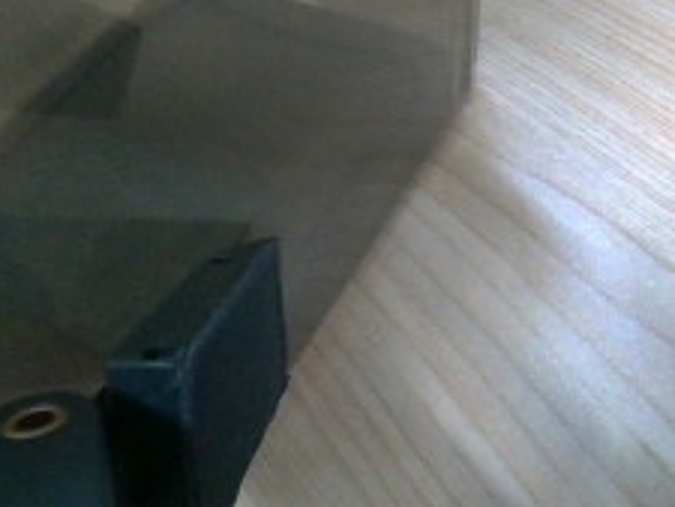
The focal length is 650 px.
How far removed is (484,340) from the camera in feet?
0.449

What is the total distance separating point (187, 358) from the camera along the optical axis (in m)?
0.068

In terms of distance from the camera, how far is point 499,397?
0.425 feet

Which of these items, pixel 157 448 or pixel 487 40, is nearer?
pixel 157 448

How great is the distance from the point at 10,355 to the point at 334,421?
7.0 cm

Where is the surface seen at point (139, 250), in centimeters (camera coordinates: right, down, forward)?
(-4.6, -0.1, 16.1)

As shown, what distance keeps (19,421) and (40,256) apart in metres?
0.109

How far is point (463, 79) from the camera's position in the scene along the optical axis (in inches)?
6.92

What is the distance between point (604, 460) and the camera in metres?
0.118

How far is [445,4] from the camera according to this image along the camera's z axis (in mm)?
187

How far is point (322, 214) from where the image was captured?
161 millimetres

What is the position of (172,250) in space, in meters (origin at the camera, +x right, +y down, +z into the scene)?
(-0.037, -0.001, 0.158)

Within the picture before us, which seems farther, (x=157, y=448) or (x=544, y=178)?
(x=544, y=178)

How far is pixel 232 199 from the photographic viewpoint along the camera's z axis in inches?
6.52

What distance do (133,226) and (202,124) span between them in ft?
0.110

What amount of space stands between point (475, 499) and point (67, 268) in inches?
4.21

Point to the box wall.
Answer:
(94, 121)

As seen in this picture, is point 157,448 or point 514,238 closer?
point 157,448
